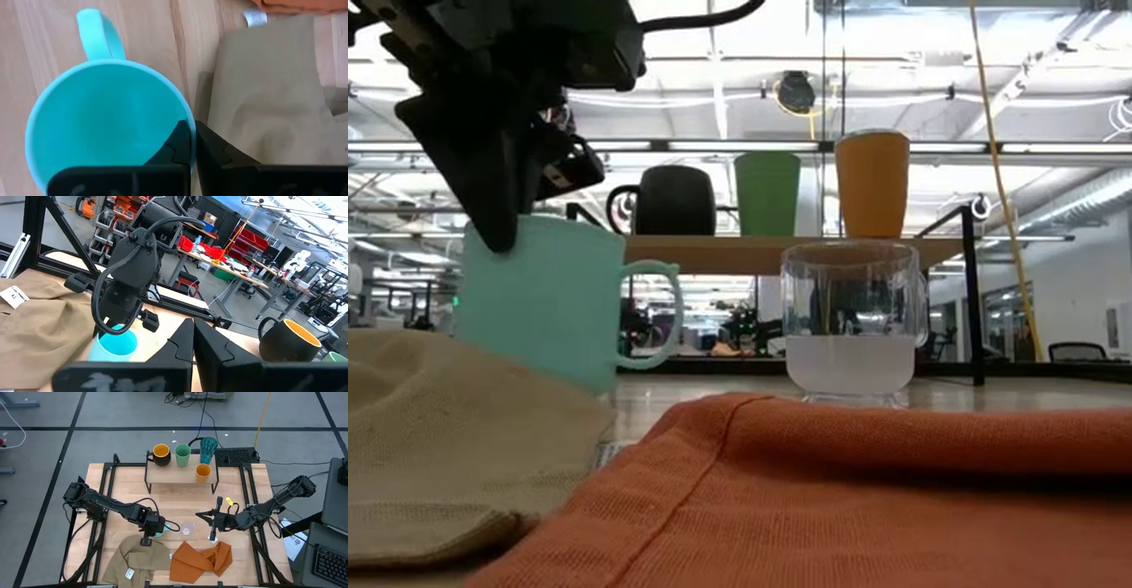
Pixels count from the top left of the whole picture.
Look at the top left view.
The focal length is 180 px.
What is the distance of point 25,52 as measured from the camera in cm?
15.7

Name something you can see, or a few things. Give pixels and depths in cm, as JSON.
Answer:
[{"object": "handle", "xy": [99, 37], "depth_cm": 10.3}]

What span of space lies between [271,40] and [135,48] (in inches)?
5.61

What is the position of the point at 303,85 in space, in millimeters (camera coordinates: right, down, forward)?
(145, -16, 197)

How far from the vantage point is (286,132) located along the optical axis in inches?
6.74

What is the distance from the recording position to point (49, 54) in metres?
0.160

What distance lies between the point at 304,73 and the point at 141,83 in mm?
189

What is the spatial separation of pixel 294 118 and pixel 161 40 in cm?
15.8

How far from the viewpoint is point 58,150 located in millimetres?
100

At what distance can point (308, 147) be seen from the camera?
0.176 m

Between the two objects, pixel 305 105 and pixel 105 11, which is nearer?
pixel 105 11

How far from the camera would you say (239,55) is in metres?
0.174

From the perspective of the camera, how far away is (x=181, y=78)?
0.182m

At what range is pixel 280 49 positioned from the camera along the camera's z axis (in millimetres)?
191

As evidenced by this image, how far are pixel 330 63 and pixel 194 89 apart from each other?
0.170 meters

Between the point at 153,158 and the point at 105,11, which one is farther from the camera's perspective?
the point at 105,11

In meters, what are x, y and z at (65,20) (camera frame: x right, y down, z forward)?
(-0.101, -0.072, 0.160)
